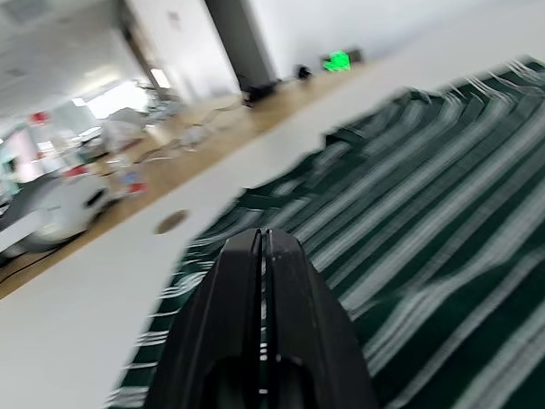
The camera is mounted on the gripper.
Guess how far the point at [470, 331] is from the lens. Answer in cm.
10.2
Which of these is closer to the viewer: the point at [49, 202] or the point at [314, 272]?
point at [314, 272]
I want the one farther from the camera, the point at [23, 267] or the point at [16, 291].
point at [23, 267]
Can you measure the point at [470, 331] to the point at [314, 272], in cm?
8.0
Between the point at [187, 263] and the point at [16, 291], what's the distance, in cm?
30.0
